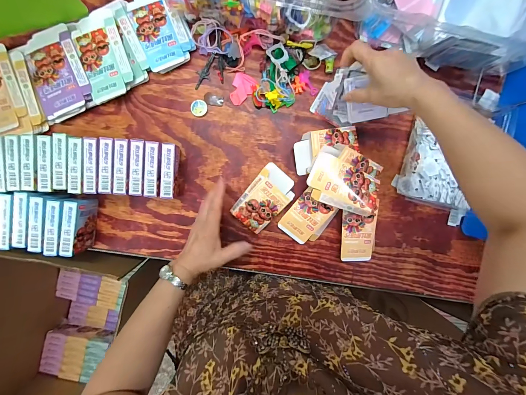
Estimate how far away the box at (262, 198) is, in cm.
49.0
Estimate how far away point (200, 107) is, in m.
0.492
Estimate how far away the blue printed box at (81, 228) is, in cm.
47.0
